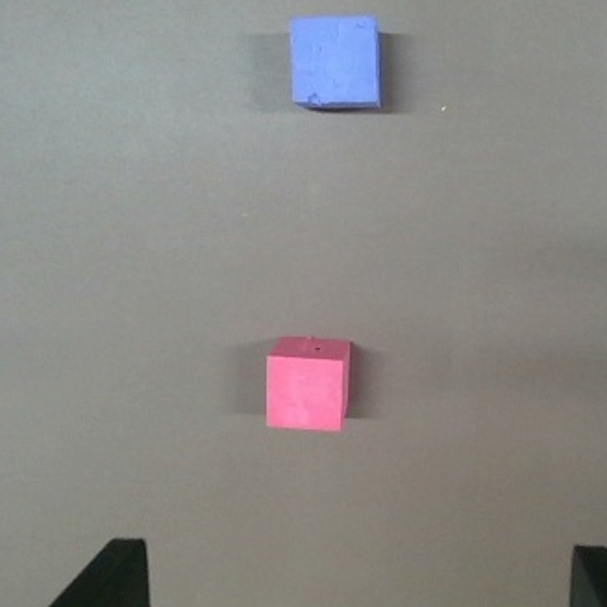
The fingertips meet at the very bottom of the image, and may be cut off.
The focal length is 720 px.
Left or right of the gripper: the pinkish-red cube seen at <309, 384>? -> left
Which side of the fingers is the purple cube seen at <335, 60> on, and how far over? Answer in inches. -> left 1.6 inches
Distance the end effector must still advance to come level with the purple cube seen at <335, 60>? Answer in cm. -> 36.9 centimeters
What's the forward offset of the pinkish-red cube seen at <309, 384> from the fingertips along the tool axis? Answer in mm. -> 400 millimeters
